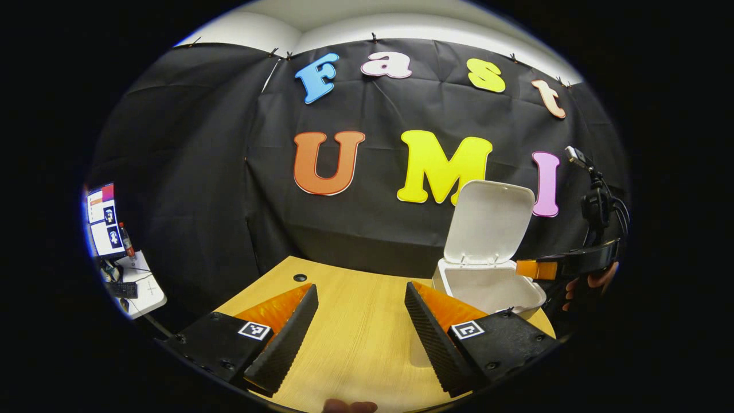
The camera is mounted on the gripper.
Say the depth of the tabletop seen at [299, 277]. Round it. around 23 in
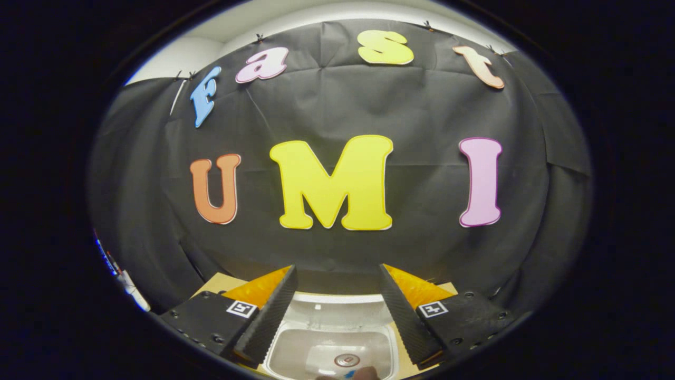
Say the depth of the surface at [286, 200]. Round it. around 19 in
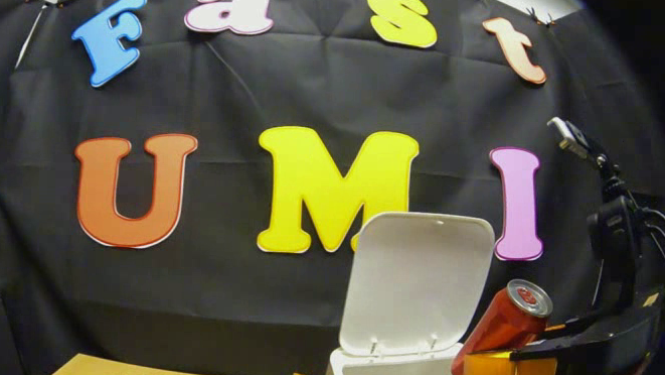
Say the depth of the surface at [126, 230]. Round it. around 22 in
